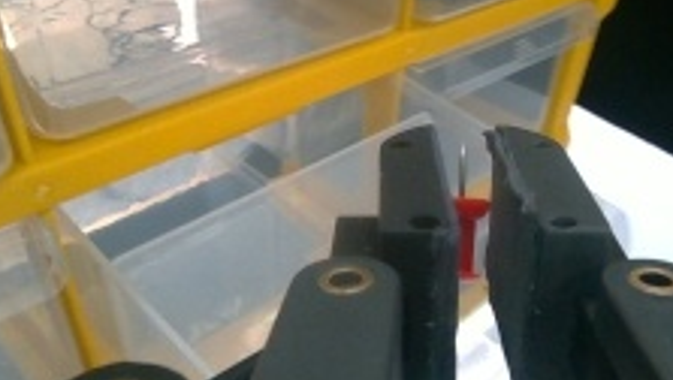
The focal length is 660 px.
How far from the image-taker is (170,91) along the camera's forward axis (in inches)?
6.92

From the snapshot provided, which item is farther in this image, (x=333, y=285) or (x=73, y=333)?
(x=73, y=333)

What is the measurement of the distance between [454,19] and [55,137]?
0.138 metres

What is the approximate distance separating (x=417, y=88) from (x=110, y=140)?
0.103 meters

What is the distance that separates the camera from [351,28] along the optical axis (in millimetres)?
212

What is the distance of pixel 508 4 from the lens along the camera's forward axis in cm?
25.1

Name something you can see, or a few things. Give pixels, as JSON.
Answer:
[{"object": "red pushpin", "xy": [469, 230]}]

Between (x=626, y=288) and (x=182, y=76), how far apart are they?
137 millimetres

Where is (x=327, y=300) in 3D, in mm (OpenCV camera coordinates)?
(-1, 12, 74)

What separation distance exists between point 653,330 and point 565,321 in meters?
0.020

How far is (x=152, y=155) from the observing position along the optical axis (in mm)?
172

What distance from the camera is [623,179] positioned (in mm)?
539

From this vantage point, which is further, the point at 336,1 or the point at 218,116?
the point at 336,1

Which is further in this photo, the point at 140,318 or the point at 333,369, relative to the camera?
the point at 140,318

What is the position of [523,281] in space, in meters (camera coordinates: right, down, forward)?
(0.026, 0.013, 0.086)

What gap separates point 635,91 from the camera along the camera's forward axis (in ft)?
3.233

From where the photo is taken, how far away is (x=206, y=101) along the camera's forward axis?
0.590 ft

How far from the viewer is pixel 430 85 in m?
0.235
